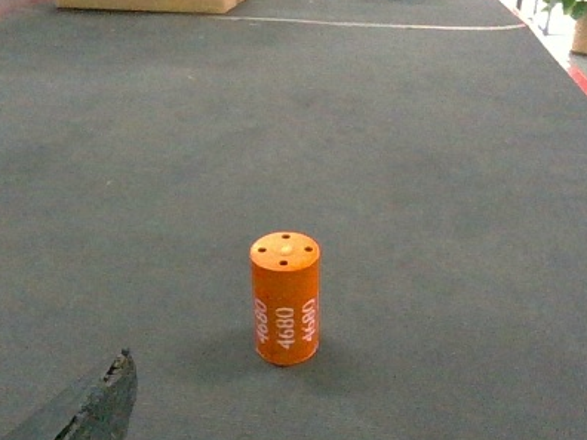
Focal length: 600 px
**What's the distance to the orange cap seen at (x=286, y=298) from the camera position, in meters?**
0.371

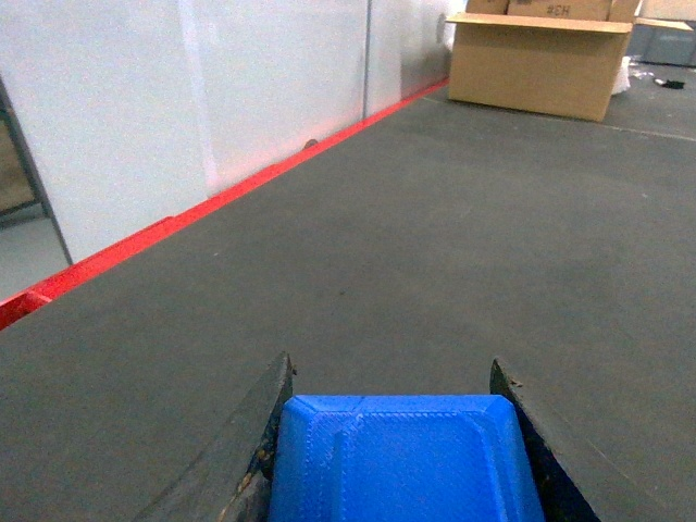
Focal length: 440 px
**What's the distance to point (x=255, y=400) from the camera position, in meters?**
0.082

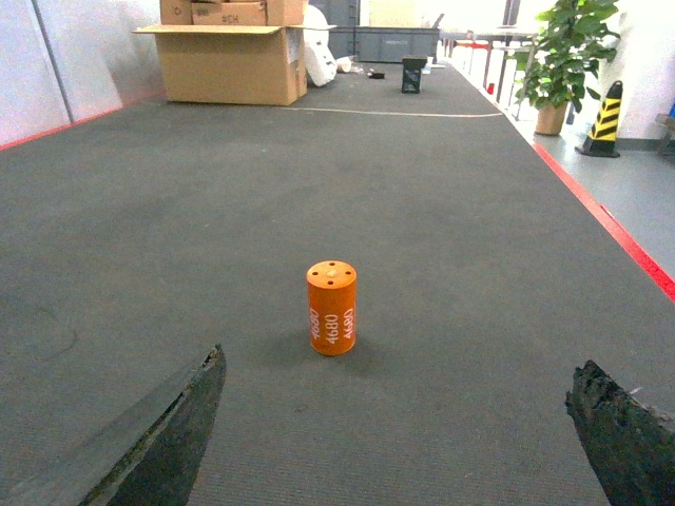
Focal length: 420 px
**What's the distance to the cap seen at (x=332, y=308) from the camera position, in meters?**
0.374

